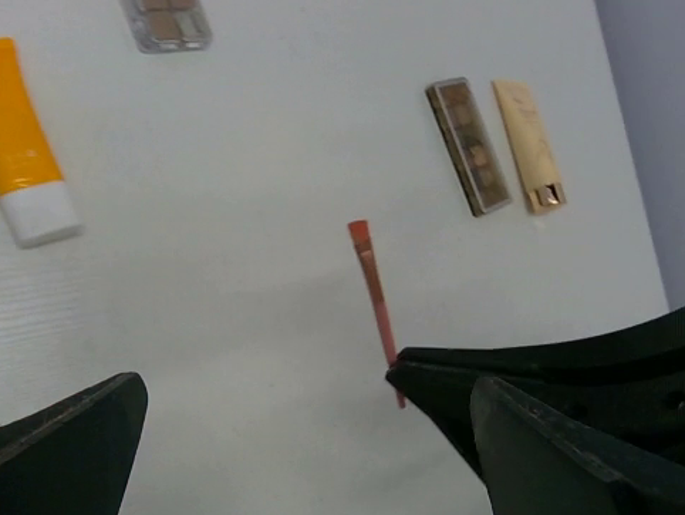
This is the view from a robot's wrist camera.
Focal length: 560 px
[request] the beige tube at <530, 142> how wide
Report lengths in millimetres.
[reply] 39 millimetres.
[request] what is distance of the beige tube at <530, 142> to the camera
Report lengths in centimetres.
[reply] 55.2 centimetres.
